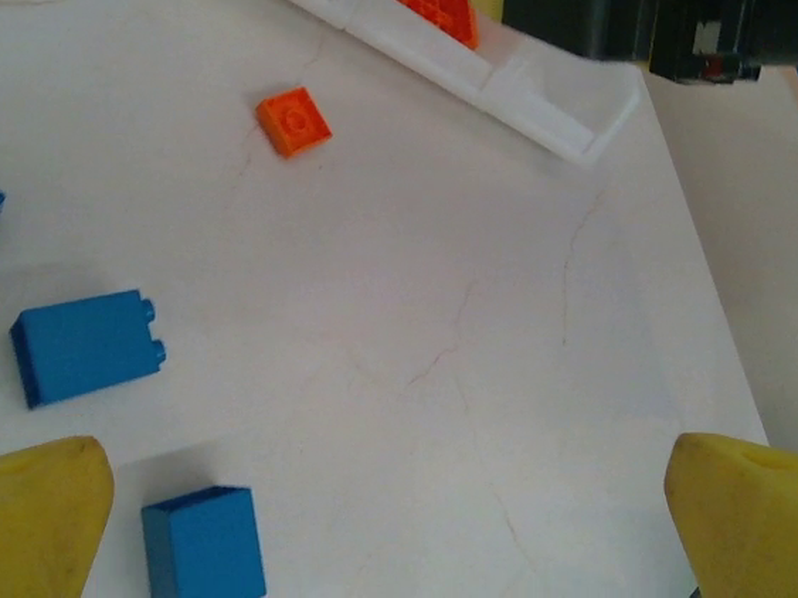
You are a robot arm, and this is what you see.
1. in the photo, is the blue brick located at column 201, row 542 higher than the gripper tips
no
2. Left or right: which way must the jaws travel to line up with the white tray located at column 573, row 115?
right
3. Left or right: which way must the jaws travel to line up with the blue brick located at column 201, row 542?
left
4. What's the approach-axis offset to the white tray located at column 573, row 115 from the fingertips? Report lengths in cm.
39.7
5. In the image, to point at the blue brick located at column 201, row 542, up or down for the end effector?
down
